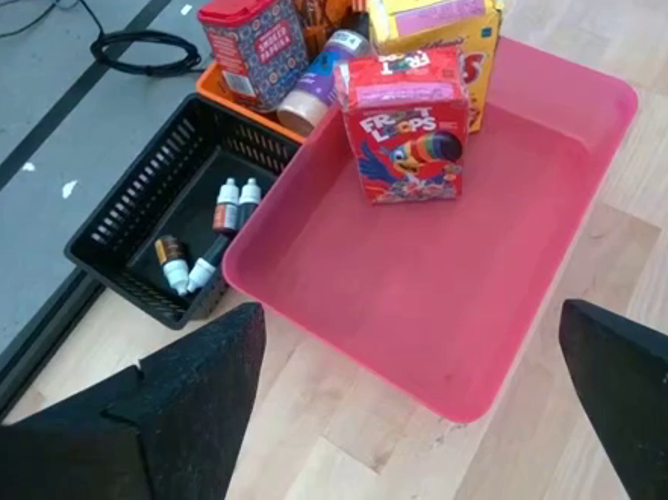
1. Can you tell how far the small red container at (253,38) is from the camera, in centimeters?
roughly 36 centimeters
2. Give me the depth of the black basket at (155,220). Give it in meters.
roughly 0.39 meters
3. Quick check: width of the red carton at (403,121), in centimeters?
roughly 7 centimeters
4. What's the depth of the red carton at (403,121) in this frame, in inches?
roughly 11 inches
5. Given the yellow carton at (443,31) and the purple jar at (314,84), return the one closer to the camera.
the yellow carton
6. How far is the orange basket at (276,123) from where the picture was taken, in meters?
roughly 0.36 meters
